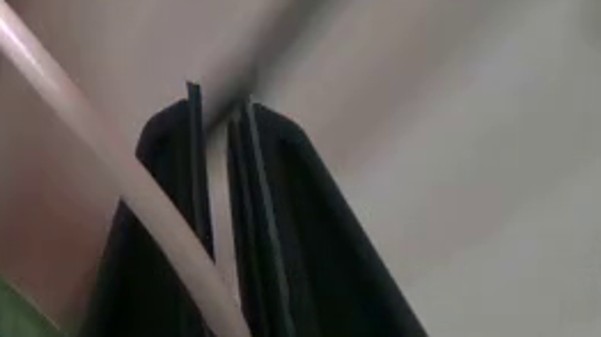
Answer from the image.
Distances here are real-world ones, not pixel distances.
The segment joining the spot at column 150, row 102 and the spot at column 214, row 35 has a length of 0.121 m.
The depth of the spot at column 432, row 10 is 0.754 m.
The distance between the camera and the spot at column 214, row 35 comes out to 0.765 m.
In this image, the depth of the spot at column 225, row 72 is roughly 0.799 m.
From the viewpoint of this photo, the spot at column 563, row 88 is 0.836 m away.
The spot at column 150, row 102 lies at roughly 0.832 m from the camera.
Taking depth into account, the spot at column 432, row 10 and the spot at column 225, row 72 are 0.214 m apart.
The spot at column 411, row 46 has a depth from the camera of 0.785 m.
